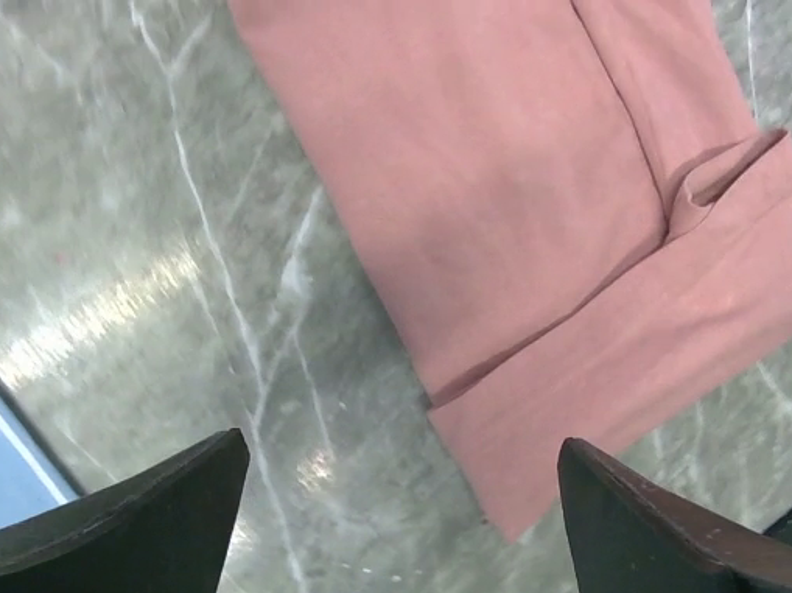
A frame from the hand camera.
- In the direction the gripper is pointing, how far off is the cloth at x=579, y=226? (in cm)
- 16.1 centimeters
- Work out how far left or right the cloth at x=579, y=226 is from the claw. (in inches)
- right: 3.1 inches
